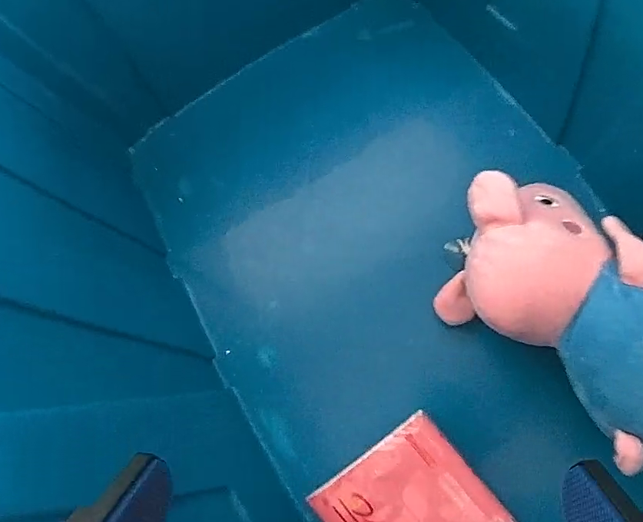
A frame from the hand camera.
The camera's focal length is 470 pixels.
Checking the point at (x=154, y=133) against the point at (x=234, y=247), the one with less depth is the point at (x=234, y=247).
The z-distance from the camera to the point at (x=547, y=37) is twenty-four centimetres.
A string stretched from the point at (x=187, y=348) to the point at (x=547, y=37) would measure twenty-nine centimetres.
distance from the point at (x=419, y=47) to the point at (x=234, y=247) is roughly twenty-one centimetres
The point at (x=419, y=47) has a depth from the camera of thirty-five centimetres.
